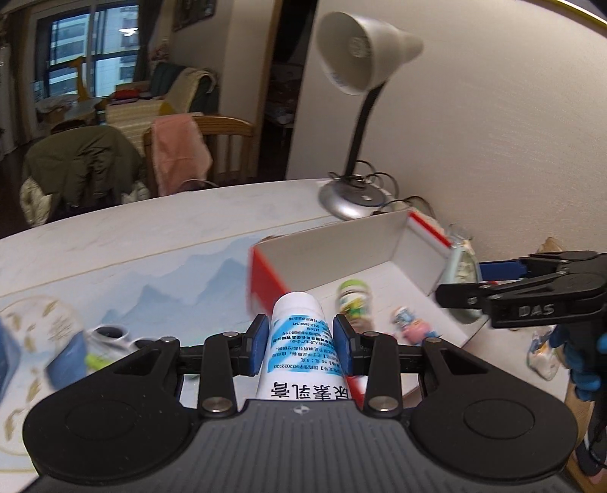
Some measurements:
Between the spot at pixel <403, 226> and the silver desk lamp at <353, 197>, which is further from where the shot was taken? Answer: the silver desk lamp at <353, 197>
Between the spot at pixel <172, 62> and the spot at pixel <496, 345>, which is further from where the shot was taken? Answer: the spot at pixel <172, 62>
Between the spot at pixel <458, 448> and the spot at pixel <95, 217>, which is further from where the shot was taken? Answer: the spot at pixel <95, 217>
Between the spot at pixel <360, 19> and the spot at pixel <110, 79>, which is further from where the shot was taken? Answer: the spot at pixel <110, 79>
